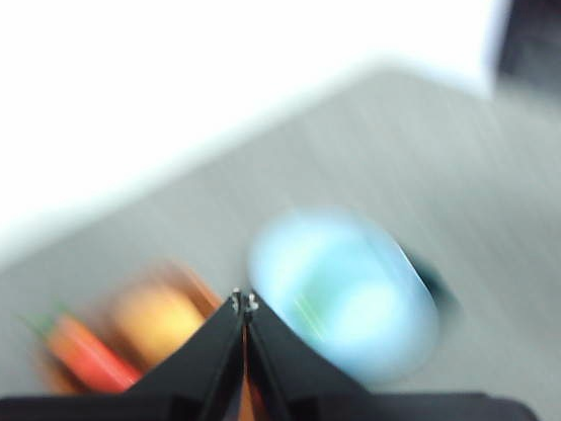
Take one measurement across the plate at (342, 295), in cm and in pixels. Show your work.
Actual size ≈ 27.7 cm
Opposite edges: (277, 219), (418, 360)
Apparent size = √((418 − 277)² + (360 − 219)²) = 199 px
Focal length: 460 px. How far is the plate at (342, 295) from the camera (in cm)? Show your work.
Distance from the camera = focal length × actual size ÷ apparent size = 460 × 27.7 ÷ 199 = 64.0 cm
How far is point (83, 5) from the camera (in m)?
0.596
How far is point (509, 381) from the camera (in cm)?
49.5
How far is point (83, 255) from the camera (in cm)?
66.9
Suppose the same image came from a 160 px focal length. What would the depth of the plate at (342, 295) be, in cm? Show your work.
Distance from the camera = focal length × actual size ÷ apparent size = 160 × 27.7 ÷ 199 = 22.3 cm
